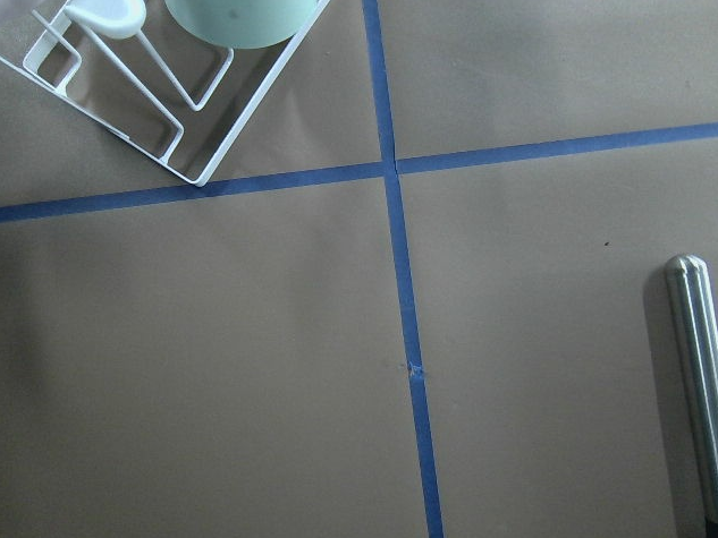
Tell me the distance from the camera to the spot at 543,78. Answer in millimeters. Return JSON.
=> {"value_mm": 349}
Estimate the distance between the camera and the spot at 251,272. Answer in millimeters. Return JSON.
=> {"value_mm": 342}
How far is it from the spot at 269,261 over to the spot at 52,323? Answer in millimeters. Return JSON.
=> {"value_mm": 144}
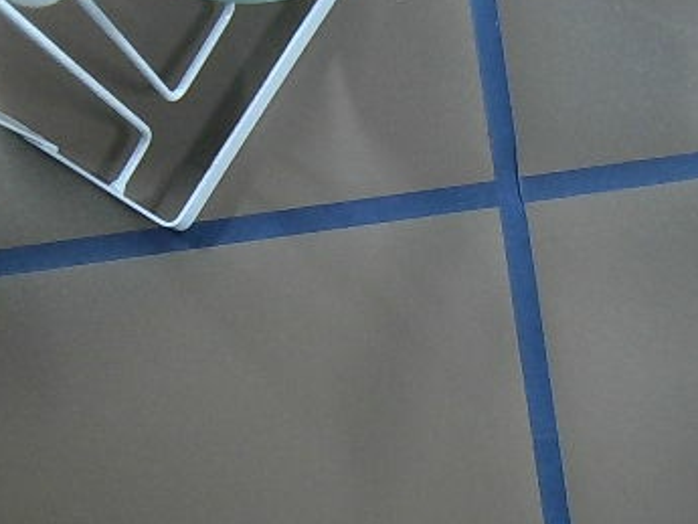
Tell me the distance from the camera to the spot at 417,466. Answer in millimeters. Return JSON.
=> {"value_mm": 346}
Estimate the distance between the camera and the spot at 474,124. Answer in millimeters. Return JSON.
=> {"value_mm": 356}
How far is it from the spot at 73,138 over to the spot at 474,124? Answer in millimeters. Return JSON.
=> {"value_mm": 149}
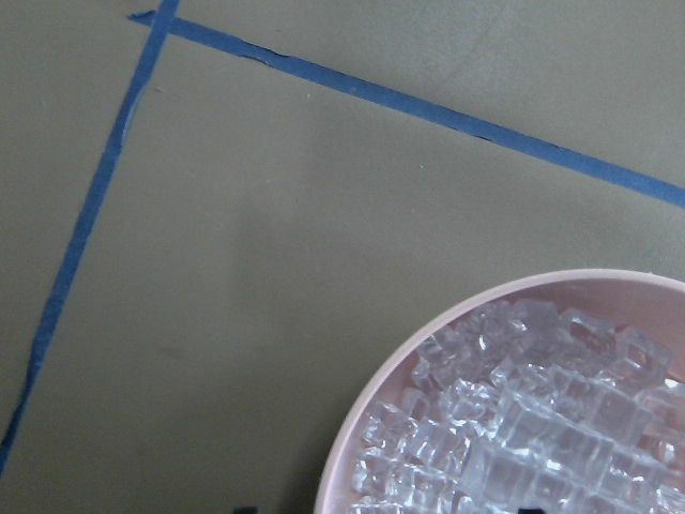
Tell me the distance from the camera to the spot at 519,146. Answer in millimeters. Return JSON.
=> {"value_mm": 276}
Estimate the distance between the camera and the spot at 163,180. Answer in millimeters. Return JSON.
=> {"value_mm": 277}
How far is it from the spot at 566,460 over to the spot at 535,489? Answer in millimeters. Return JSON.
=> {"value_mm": 19}
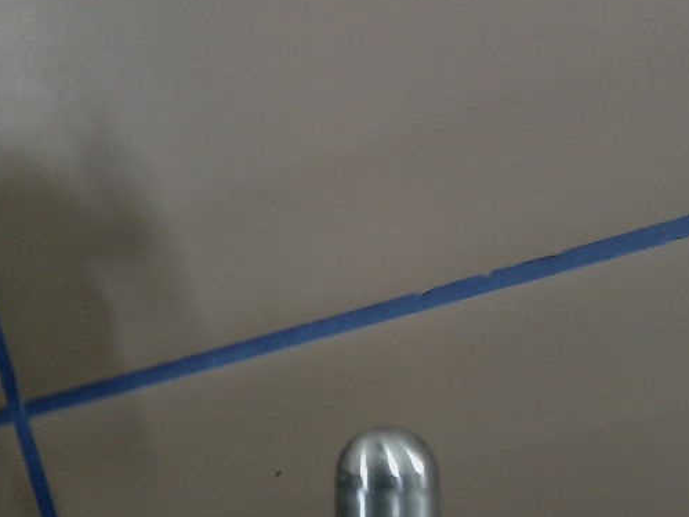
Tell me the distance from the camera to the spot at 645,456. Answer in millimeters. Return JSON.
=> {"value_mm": 297}
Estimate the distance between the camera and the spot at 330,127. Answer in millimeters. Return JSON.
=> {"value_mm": 322}
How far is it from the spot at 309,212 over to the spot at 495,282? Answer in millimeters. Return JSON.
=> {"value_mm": 98}
